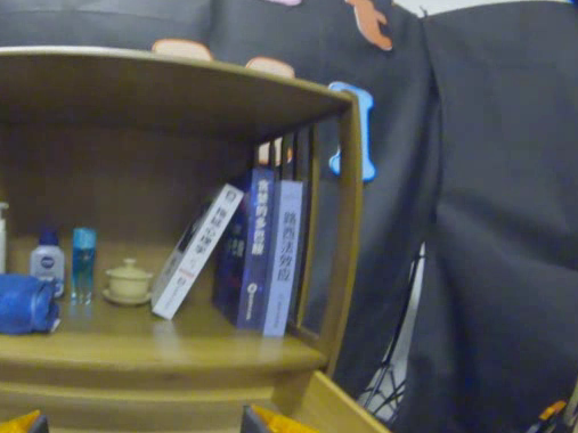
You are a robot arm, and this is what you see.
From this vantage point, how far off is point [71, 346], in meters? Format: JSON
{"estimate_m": 0.338}
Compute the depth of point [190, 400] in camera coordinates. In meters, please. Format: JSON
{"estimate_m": 0.467}
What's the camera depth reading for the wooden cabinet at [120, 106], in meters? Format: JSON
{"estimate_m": 0.510}
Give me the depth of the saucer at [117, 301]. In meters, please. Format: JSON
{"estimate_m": 0.554}
